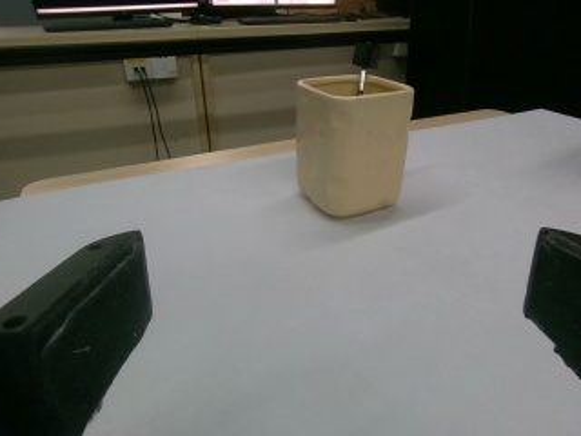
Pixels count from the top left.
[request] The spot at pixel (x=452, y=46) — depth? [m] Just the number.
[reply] 1.413
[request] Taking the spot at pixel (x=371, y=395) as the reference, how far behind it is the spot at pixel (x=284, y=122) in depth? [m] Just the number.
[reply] 1.523
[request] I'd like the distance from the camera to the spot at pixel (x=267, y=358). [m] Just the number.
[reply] 0.222
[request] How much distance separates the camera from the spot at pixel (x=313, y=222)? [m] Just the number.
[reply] 0.351
